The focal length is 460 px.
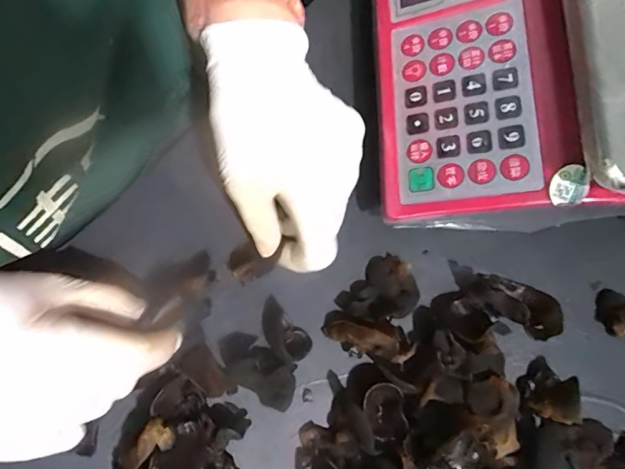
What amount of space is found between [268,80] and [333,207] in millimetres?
76

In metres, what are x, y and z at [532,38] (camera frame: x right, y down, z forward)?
(0.127, -0.113, 0.274)

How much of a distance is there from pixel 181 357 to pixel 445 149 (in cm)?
20.3

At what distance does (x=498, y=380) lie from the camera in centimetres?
28.9

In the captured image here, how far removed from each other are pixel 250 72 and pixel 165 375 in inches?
7.15

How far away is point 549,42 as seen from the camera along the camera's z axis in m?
0.27

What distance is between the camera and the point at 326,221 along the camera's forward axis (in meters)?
0.26

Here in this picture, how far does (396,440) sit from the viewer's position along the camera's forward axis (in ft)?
0.91

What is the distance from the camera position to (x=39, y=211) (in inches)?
7.67

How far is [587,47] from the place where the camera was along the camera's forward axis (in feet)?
0.79

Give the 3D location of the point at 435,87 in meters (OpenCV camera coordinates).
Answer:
(0.076, -0.091, 0.290)

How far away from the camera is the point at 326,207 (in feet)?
0.84

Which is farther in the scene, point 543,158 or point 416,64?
point 416,64

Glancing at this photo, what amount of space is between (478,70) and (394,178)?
80 millimetres

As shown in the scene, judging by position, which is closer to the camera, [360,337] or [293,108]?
[293,108]

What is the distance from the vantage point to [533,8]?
27.8 cm

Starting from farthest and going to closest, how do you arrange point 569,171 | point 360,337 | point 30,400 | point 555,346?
point 555,346
point 360,337
point 569,171
point 30,400

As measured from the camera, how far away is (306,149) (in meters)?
0.25

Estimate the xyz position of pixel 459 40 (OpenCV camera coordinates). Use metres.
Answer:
(0.091, -0.120, 0.290)

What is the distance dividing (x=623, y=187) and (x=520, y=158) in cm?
5.1

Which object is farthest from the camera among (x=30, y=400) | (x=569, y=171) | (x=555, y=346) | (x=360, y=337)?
(x=555, y=346)

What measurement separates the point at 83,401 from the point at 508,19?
319mm
